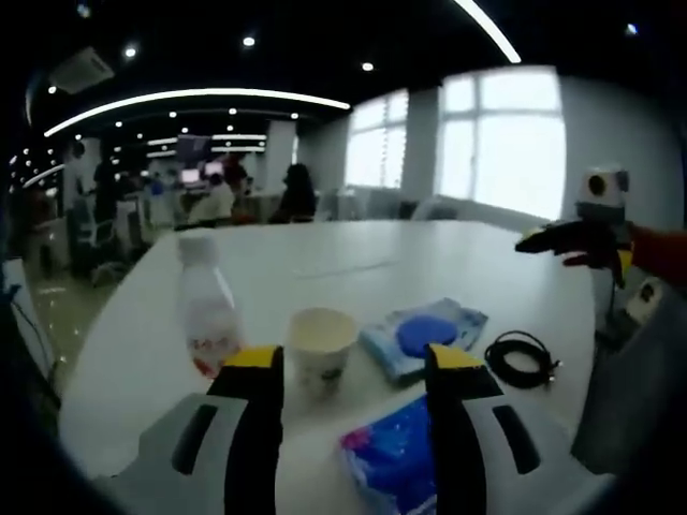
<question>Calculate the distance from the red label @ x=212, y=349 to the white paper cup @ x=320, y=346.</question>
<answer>That's roughly 3.6 inches.</answer>
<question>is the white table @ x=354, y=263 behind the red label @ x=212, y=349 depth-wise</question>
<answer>Yes.</answer>
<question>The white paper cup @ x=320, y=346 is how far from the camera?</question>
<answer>It's 7.3 inches away.</answer>
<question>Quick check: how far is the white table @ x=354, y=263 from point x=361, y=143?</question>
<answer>I'd say 162.9 inches.</answer>
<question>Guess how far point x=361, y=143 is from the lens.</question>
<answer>163.0 inches from the camera.</answer>
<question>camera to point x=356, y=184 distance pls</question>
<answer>It's about 172.6 inches away.</answer>
